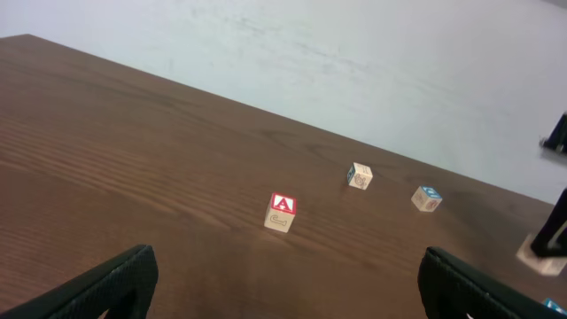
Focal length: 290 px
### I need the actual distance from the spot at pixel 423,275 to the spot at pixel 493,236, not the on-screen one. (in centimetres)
50.1 centimetres

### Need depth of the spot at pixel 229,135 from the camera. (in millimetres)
485 millimetres

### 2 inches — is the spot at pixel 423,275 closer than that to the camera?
no

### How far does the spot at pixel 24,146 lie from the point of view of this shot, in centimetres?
32.5 centimetres

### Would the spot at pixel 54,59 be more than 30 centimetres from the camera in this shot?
yes

